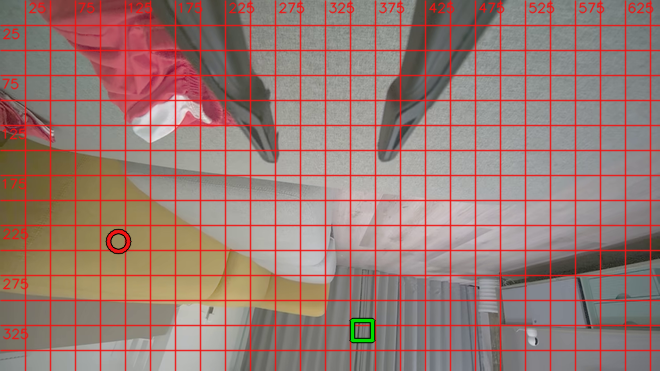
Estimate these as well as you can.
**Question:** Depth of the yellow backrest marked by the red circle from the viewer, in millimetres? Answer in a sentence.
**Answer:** The z-distance from the camera to the yellow backrest marked by the red circle is 761 mm.

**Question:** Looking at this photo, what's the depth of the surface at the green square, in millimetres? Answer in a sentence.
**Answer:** In this image, the depth of the surface at the green square is roughly 3226 mm.

